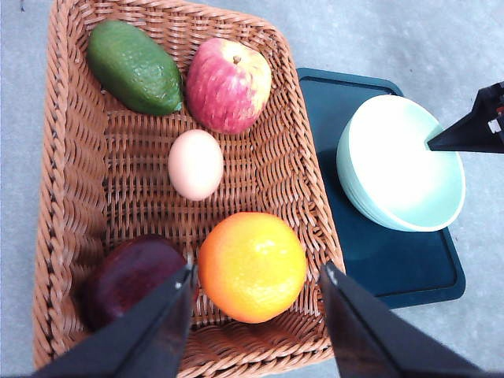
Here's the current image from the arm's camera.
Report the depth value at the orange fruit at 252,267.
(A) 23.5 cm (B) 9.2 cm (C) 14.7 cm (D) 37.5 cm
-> (A)
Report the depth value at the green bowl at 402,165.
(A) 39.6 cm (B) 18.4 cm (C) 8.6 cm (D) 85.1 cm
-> (A)
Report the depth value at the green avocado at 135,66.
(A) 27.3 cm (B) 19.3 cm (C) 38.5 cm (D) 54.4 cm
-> (A)
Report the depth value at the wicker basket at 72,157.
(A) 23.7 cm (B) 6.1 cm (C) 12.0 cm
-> (A)
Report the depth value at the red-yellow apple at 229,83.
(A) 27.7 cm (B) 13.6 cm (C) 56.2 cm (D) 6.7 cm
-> (A)
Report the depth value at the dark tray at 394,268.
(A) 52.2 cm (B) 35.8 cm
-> (B)
